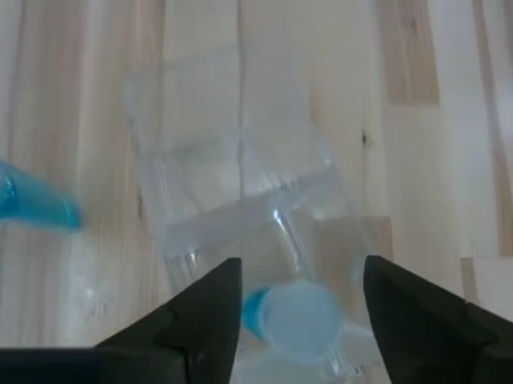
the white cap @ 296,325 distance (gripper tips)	1.8 cm
